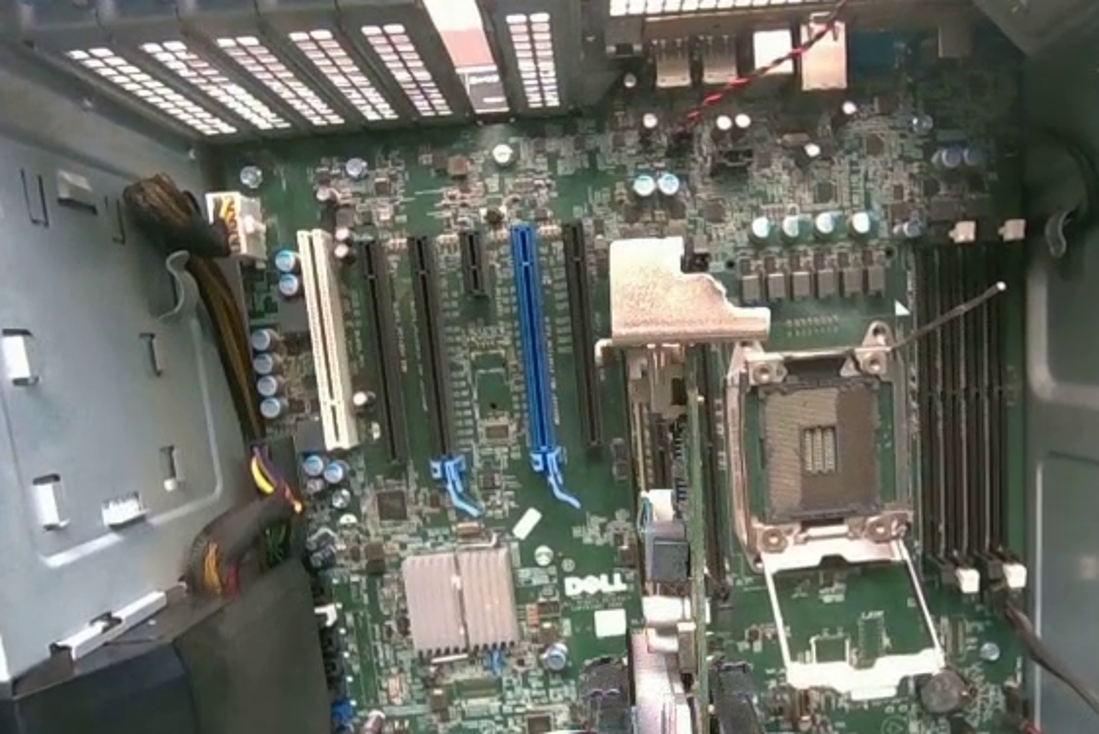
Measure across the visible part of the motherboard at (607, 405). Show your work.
Physical size ≈ 31.7 cm
Endpoints: (266, 421), (1018, 386)
Apparent size = √((1018 - 266)² + (421 - 386)²) = 753 px
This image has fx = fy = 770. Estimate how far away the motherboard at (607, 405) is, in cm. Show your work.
Depth = focal length × physical size / apparent size = 770 × 31.7 / 753 = 32.4 cm
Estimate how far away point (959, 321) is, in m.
0.322
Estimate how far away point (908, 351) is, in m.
0.324
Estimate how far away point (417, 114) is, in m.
0.288
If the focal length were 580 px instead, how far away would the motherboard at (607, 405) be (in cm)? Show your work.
Depth = focal length × physical size / apparent size = 580 × 31.7 / 753 = 24.4 cm
